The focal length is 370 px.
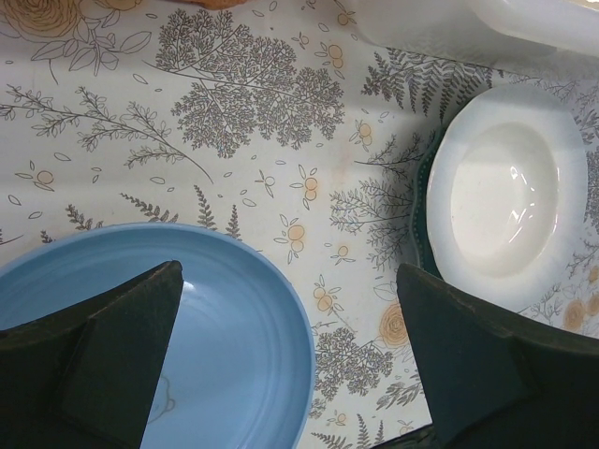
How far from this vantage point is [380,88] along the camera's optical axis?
280 millimetres

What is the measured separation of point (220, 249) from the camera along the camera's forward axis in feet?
0.661

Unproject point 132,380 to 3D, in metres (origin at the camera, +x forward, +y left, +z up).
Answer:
(0.105, 0.046, -0.044)

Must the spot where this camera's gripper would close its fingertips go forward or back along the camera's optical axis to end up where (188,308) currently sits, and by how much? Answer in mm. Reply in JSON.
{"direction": "forward", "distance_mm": 65}

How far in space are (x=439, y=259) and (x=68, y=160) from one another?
24.5 cm

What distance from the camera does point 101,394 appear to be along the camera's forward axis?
3.50 inches

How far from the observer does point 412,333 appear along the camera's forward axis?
0.133 meters

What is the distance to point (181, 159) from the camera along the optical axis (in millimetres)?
227

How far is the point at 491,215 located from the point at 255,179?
0.212m

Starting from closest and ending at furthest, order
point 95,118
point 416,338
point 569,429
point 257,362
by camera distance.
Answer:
point 569,429
point 416,338
point 95,118
point 257,362

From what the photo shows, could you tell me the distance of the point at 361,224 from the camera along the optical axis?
0.287m

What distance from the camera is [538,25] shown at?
6.52 inches

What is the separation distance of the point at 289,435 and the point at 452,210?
0.686 ft

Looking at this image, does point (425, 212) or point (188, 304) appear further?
point (425, 212)

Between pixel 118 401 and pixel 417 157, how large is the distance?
0.274m

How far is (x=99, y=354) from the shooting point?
0.287 ft

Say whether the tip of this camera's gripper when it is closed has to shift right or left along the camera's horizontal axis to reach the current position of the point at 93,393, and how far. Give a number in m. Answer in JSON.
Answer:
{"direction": "left", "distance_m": 0.045}

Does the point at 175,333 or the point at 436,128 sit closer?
the point at 175,333

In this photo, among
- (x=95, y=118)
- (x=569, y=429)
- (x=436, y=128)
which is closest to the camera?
(x=569, y=429)

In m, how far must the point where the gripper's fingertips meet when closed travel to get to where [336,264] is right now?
0.137

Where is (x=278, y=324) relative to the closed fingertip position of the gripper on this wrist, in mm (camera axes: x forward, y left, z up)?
(85, 7, -43)

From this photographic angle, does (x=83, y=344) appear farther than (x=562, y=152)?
No

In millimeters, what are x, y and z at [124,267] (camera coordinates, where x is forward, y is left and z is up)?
(195, 90, -21)

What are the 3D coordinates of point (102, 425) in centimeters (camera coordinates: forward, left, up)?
(8.9, 4.7, -4.8)

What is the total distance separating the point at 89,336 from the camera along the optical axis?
0.083m

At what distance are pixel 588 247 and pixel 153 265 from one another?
470 millimetres

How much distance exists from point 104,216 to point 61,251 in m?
0.044
